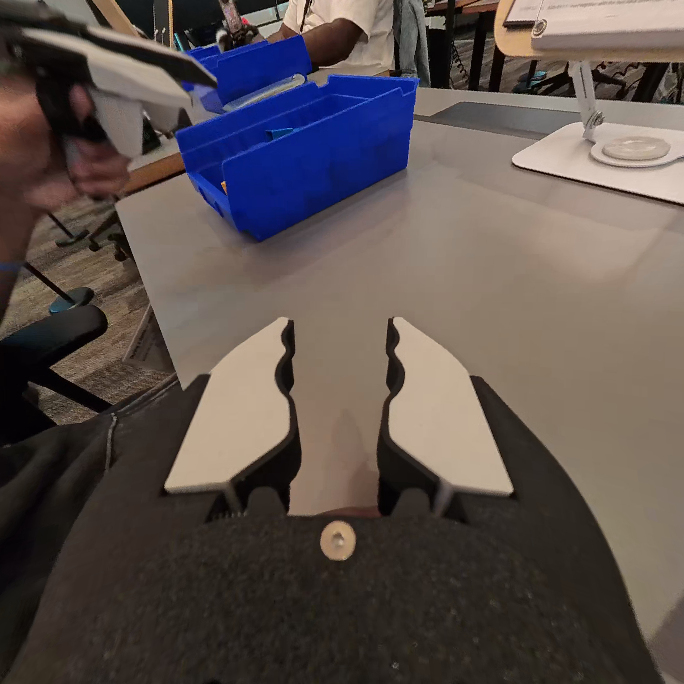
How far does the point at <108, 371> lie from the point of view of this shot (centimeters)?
132.2 centimeters.

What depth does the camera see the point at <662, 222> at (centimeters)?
27.5 centimeters.

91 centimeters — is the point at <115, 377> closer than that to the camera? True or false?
False.

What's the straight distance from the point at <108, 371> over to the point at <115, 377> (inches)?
2.8 inches.

